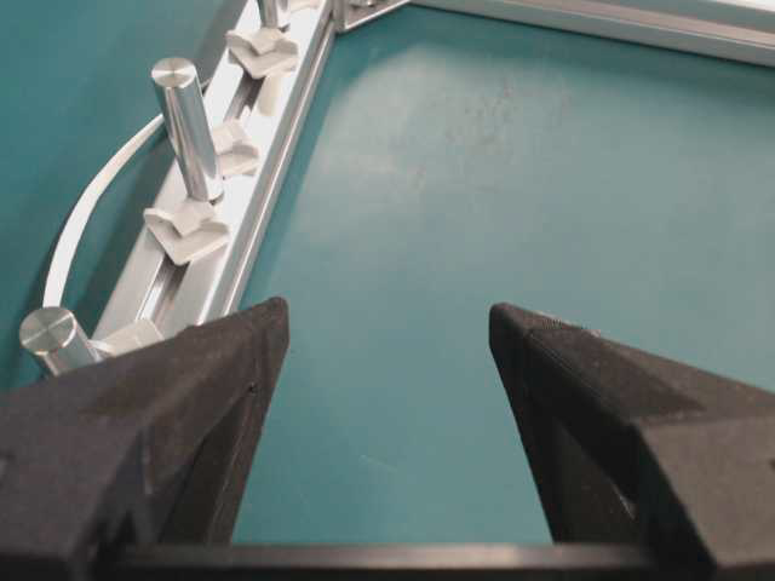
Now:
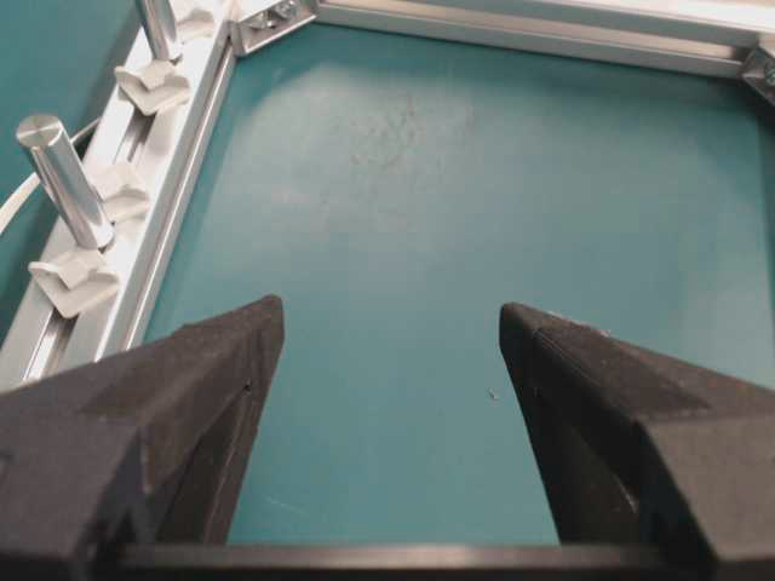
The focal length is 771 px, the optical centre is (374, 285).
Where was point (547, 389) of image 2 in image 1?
on the gripper
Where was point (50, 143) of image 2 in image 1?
[182, 86]
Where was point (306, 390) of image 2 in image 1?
[402, 354]
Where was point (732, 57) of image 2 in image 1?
out of view
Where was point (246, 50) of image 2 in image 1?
[346, 26]
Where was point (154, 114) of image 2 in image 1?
[262, 78]
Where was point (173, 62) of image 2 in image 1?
[282, 30]
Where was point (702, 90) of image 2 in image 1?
out of view
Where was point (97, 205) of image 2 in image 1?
[213, 156]
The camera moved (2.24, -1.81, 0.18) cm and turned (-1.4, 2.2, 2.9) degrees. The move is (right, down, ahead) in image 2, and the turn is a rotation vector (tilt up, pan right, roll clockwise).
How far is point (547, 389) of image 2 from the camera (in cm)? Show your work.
Match in image 1: it moves with the camera, so can't triangulate
Depth ≈ 13.1 cm
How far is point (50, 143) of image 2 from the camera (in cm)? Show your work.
Match in image 1: (182, 86)
Lens distortion: small
With the camera's turn undone = (182, 86) rotated by (1.4, -2.2, -2.9) degrees = (138, 74)
Disparity in x = 138 − 50 = 88 px
Pixels from centre = 138 − 374 = -236 px
Depth = (focal length × move right − pixels from centre × move ahead) ÷ disparity = (771 × 2.24 − (-236) × 0.18) ÷ 88 = (1727.04 − (-42.48)) ÷ 88 = 1769.52 ÷ 88 = 20.1 cm
